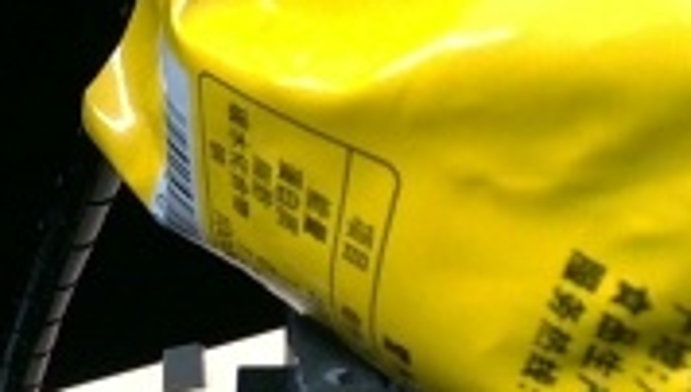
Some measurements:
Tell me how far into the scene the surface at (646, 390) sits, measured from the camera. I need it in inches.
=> The surface at (646, 390) lies at roughly 2.4 in from the camera.
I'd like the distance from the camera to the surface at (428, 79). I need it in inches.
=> The surface at (428, 79) appears at a camera distance of 2.5 in.
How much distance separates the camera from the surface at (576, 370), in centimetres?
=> The depth of the surface at (576, 370) is 6.4 cm.
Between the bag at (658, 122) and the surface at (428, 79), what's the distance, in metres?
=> The bag at (658, 122) and the surface at (428, 79) are 0.016 m apart.
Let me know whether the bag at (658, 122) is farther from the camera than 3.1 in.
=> Nope
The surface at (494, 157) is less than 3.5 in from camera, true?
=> Yep
